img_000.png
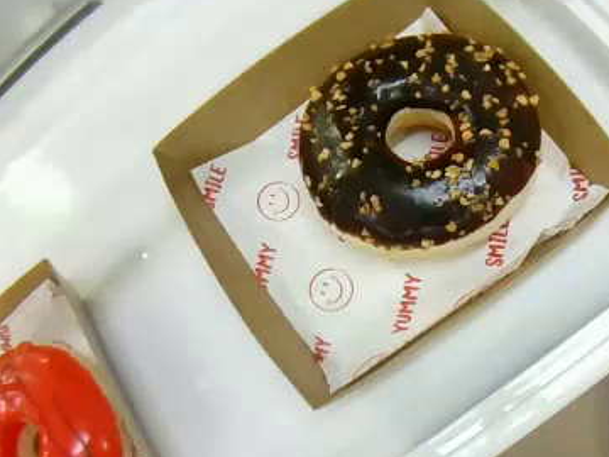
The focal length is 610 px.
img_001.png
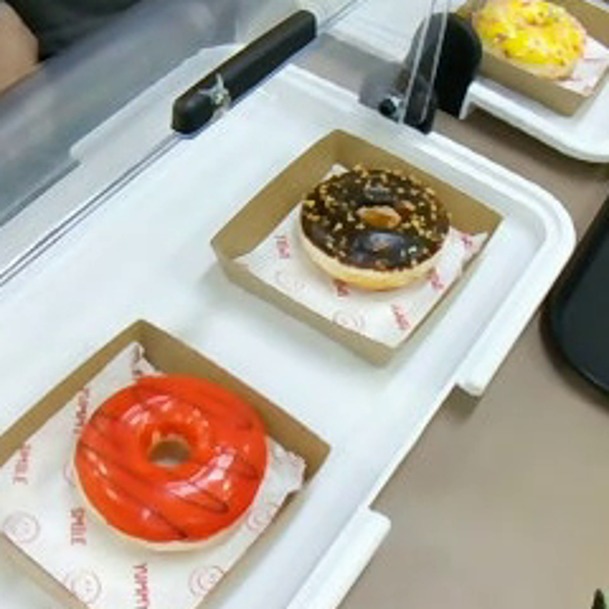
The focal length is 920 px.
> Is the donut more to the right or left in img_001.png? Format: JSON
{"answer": "left"}
